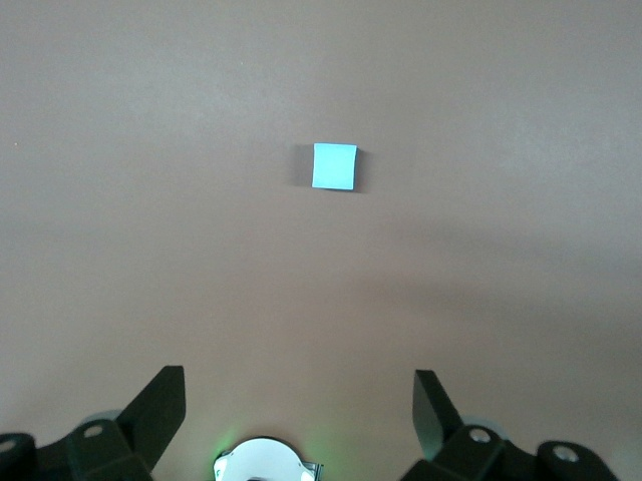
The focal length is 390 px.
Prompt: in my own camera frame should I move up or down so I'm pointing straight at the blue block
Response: Up in the wrist-cam view.

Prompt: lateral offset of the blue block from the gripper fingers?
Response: I'd say 26 mm right.

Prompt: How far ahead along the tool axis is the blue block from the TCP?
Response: Approx. 395 mm.

